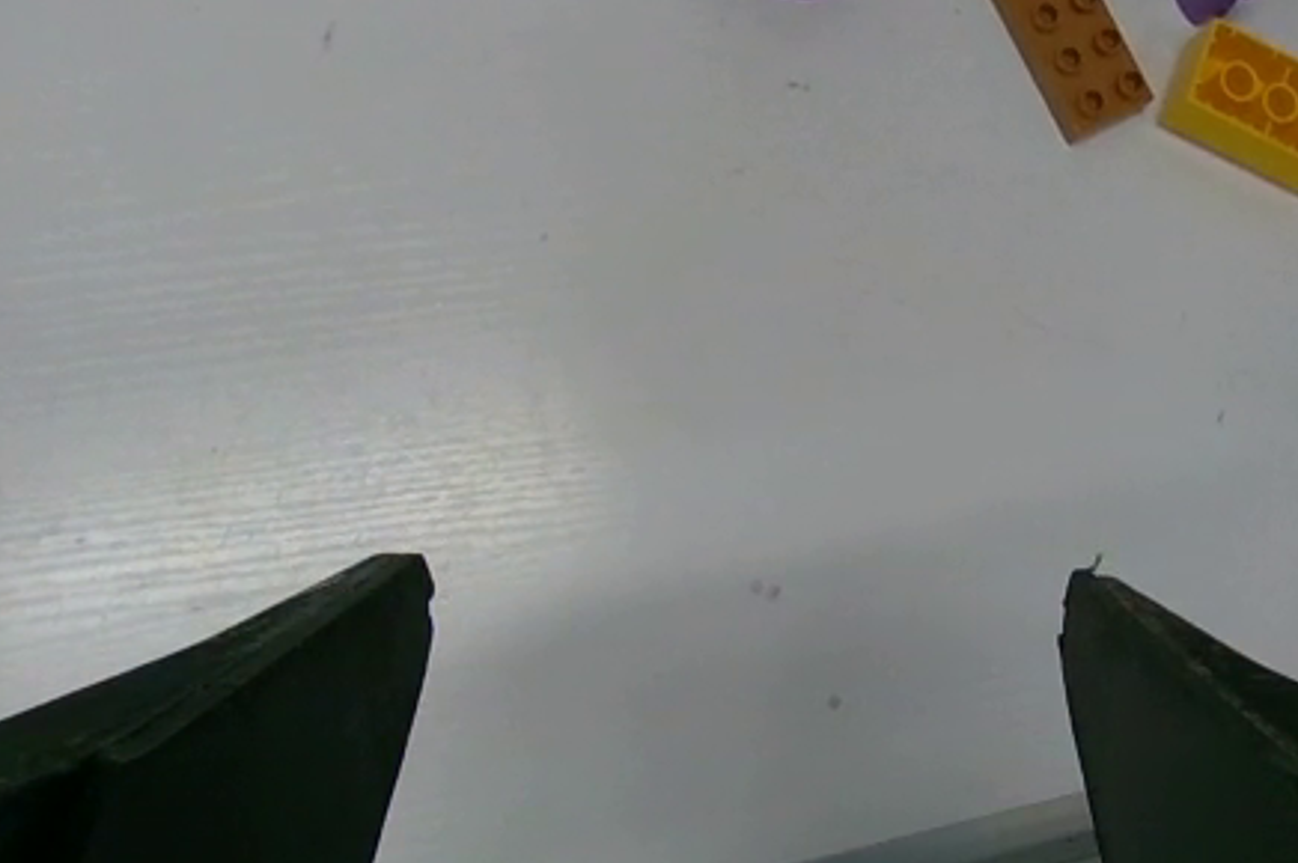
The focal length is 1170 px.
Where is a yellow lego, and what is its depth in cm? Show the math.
Position in the image: (1245, 99)
Endpoints: (1242, 166), (1297, 60)
Apparent size = √((1297 − 1242)² + (166 − 60)²) = 119 px
Physical size ≈ 3.8 cm
Distance = focal length × physical size / apparent size = 1170 × 3.8 / 119 = 37.4 cm
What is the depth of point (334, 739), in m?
0.12
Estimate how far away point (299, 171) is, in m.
0.34
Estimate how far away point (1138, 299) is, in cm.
38.7
